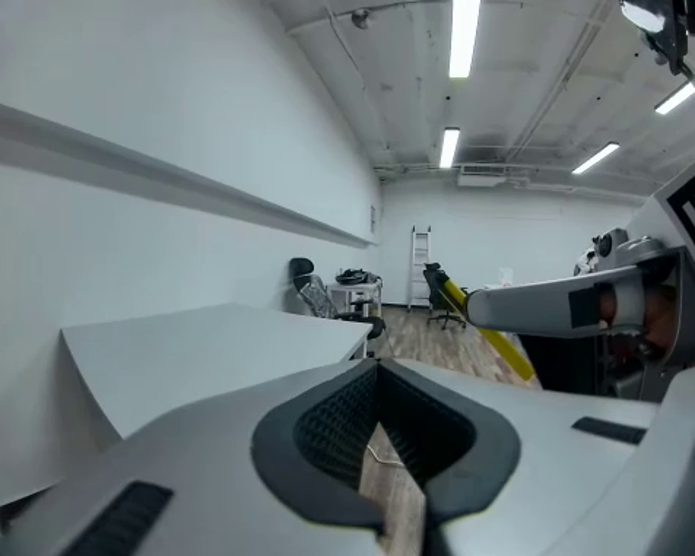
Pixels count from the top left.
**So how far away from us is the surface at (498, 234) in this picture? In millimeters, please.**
~3999 millimeters.

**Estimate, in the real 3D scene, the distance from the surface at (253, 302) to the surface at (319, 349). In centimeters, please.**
~109.0 centimeters.

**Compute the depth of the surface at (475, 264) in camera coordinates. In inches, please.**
~165.3 inches.

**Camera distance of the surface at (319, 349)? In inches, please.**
~31.3 inches.

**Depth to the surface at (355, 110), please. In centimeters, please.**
~248.5 centimeters.

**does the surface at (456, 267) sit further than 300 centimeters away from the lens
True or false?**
True.

